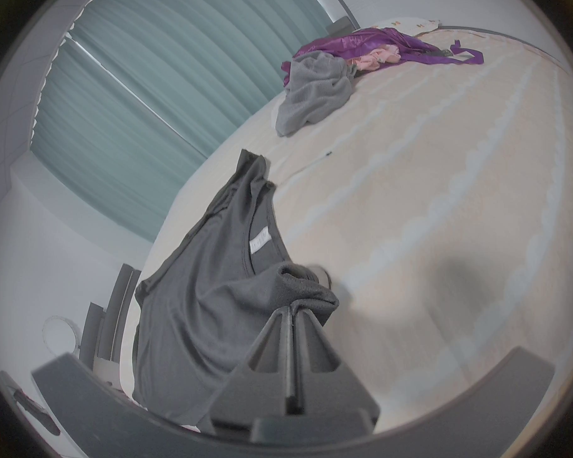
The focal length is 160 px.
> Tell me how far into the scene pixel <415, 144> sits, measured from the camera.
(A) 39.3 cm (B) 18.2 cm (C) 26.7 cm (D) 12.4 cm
D
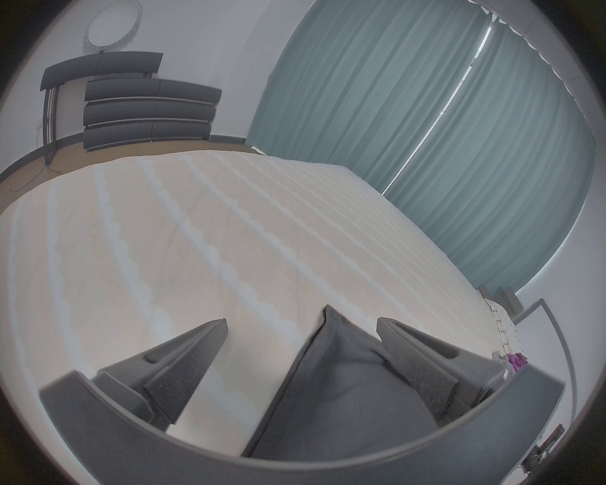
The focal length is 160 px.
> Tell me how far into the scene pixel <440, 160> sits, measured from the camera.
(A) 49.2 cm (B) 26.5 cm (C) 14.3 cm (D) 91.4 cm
D
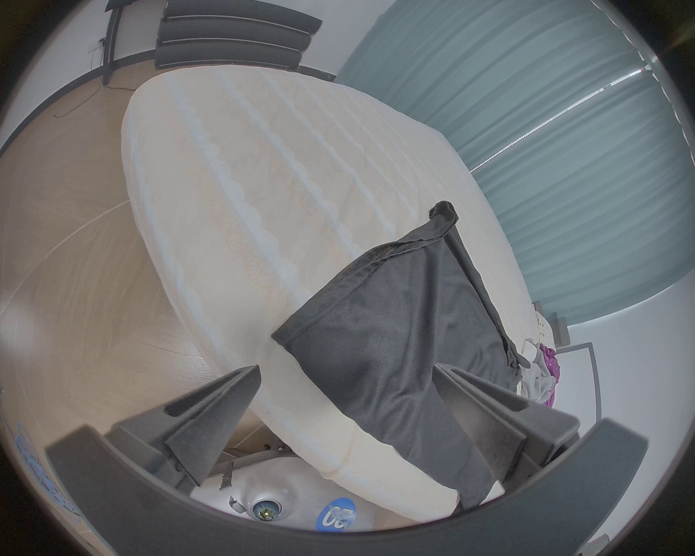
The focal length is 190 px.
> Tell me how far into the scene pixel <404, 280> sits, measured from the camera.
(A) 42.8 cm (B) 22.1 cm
B
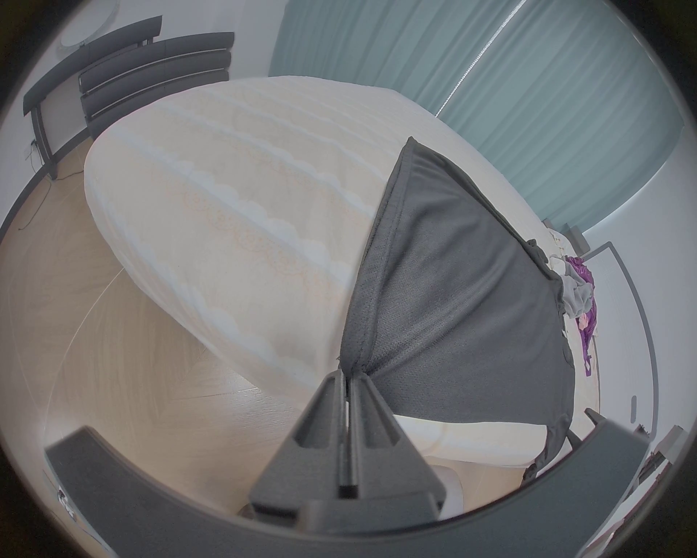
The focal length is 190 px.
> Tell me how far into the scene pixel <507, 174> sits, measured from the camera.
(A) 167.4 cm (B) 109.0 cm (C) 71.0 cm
B
